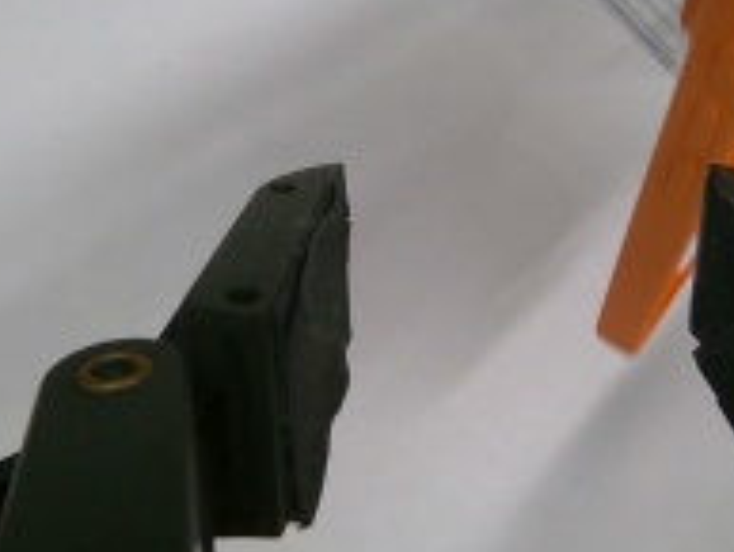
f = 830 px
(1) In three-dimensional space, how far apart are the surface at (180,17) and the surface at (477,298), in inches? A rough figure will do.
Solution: It comes to 5 in.
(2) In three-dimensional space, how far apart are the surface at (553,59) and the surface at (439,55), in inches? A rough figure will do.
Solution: It comes to 2 in.
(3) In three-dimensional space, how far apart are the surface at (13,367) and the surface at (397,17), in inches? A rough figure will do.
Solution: It comes to 7 in.
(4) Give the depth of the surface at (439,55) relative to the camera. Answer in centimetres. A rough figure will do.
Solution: About 29 cm from the camera.
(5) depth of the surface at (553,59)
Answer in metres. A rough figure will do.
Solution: Approximately 0.30 m.
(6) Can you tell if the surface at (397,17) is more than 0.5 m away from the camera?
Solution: no
